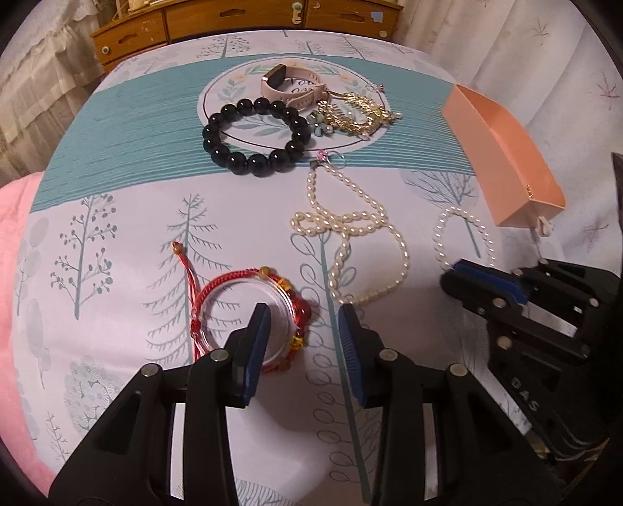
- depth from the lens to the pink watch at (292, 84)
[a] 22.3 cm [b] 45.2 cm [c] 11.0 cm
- a
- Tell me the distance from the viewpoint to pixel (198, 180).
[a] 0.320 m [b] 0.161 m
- b
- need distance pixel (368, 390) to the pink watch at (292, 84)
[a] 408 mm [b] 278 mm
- b
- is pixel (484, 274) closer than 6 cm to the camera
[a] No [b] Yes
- a
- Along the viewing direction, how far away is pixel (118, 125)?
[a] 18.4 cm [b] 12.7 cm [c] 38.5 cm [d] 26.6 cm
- a
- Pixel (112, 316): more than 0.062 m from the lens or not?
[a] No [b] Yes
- b
